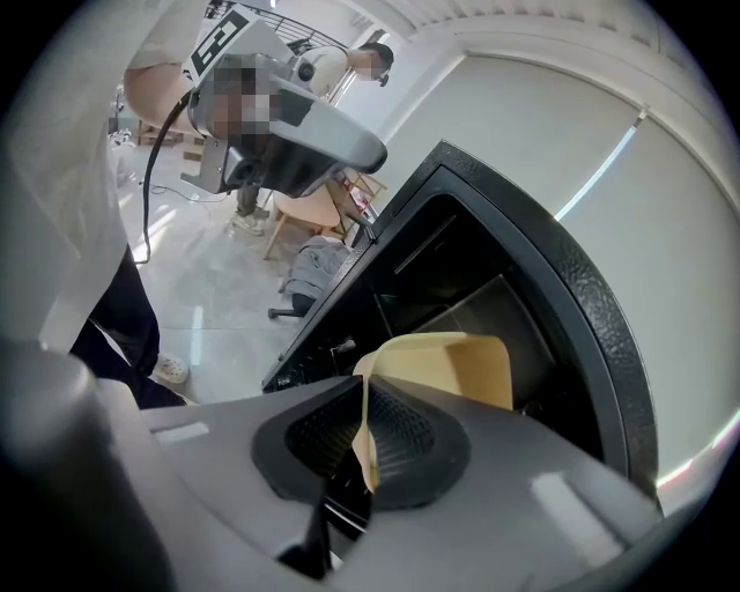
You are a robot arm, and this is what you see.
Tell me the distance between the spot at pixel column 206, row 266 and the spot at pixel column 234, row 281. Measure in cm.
approx. 22.6 cm
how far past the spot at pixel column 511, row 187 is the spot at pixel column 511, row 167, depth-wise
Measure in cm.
approx. 66.4 cm
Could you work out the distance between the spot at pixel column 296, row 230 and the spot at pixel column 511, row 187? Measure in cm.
approx. 159.1 cm
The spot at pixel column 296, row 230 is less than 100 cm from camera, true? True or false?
false
